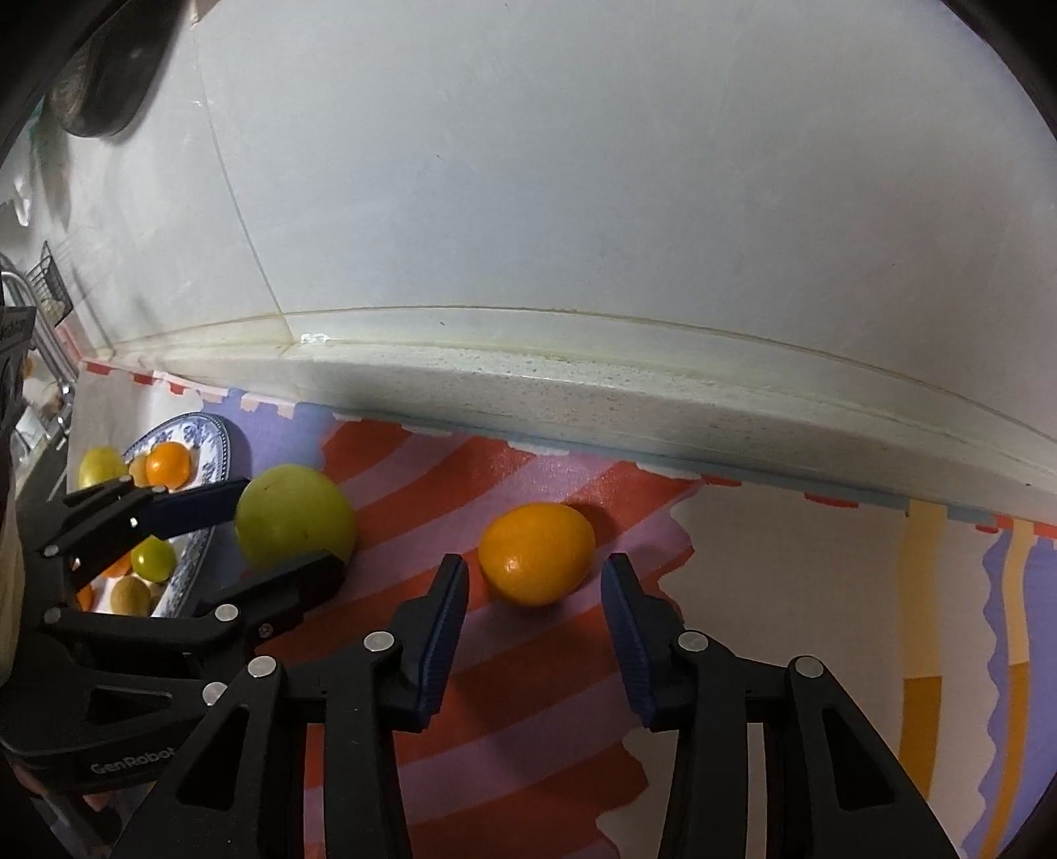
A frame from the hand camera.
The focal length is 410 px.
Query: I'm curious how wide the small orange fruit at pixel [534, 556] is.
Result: 0.036 metres
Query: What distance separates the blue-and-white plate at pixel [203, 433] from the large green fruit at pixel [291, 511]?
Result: 0.165 metres
